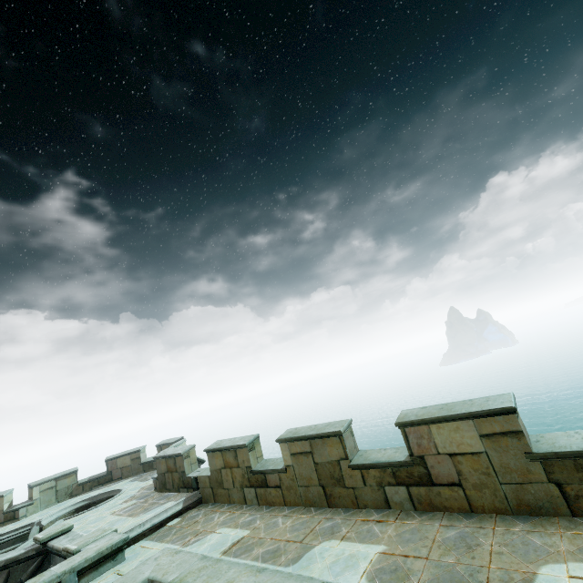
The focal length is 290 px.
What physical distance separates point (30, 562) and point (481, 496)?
13.8m

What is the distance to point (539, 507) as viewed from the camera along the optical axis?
16.6ft

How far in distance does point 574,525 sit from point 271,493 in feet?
23.0

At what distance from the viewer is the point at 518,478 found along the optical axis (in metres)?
5.26

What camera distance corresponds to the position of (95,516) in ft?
38.5

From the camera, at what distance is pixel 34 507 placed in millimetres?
15820

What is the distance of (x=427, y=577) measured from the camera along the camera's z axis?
4441 mm

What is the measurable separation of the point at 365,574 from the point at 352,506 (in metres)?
2.37

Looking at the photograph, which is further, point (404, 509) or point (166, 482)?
point (166, 482)

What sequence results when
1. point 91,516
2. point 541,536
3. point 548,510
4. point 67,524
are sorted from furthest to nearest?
point 91,516 → point 67,524 → point 548,510 → point 541,536

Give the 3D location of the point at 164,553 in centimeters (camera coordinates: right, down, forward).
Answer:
(-277, 570, 635)

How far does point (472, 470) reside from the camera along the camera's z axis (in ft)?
18.7

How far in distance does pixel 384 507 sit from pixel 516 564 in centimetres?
290

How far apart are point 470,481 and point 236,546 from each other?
5570 mm

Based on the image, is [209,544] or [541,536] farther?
[209,544]

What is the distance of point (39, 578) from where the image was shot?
695 cm

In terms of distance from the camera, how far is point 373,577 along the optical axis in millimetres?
4773

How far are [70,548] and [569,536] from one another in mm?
11592

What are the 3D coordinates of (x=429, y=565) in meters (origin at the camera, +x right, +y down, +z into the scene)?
(2.22, 4.39, 4.68)

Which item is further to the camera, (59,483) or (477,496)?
(59,483)

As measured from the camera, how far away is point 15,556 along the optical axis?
9.48 meters

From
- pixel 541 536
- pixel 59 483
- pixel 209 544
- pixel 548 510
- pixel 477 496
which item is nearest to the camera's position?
pixel 541 536

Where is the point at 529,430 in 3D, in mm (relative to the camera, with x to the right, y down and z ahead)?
(52606, 30679, 64375)
